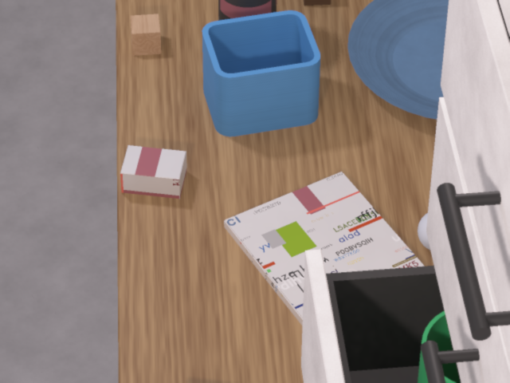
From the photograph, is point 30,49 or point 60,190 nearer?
point 60,190

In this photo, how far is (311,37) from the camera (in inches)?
80.92

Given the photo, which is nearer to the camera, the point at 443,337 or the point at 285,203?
the point at 443,337

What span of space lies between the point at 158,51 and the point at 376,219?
1.175ft

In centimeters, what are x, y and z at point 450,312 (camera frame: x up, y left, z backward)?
(-8.2, -13.3, -129.5)

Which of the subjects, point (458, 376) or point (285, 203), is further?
point (285, 203)

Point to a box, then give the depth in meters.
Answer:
(153, 171), 1.987 meters

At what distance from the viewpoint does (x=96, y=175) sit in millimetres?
2920

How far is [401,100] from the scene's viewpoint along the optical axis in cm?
208.8

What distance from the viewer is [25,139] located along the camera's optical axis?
2975 millimetres

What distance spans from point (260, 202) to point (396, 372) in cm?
56.3

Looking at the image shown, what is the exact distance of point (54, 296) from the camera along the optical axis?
2743 mm

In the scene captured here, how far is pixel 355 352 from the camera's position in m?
1.445

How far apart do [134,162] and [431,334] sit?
704 millimetres

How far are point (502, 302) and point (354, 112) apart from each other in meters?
0.991

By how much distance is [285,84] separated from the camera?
6.671 feet

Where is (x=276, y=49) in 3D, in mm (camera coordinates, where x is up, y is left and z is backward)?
(158, -24, -2115)

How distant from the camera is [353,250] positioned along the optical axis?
1936mm
